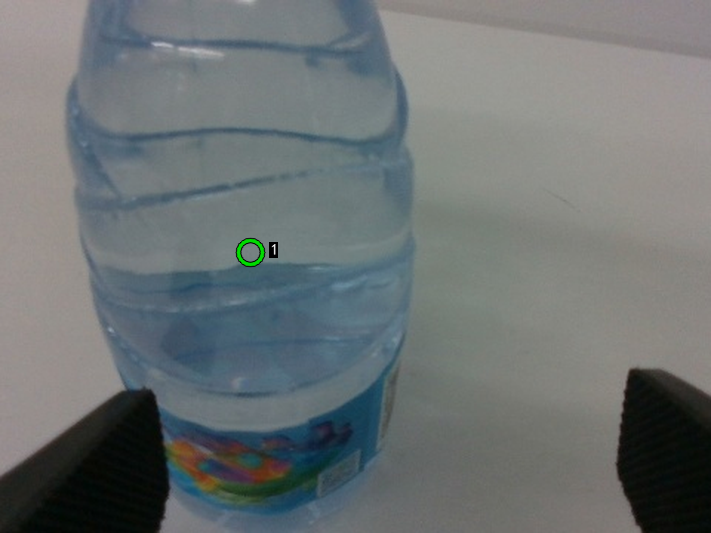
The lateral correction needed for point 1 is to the left.
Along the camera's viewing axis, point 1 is 0.24 m out.
